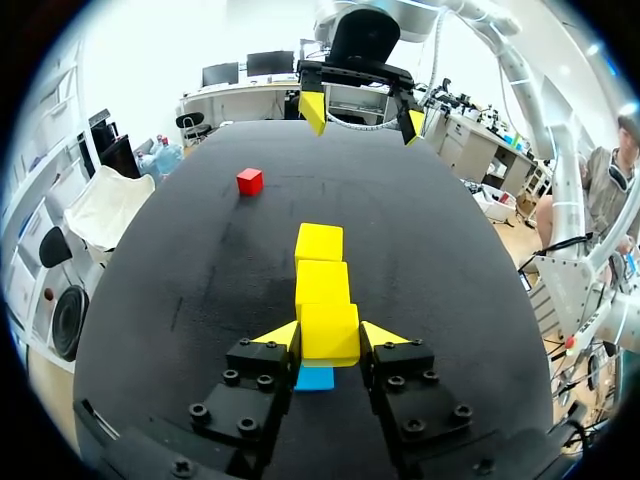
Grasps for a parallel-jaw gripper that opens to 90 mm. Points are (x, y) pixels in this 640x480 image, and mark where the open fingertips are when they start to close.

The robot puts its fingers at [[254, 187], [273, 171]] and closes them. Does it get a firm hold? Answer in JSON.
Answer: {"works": false, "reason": "finger_hits_object"}

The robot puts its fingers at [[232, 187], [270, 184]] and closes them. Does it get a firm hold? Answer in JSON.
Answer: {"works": true}

